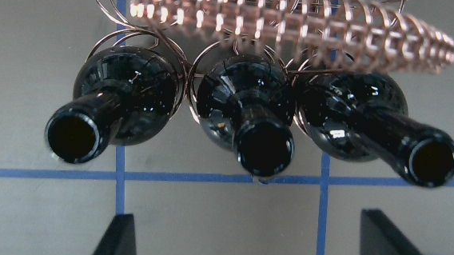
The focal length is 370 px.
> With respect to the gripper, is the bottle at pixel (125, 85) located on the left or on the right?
Left
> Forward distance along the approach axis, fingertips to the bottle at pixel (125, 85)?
Approx. 7.4 cm
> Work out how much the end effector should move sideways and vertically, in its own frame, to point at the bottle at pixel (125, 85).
Left by 6.9 cm, then up by 5.1 cm
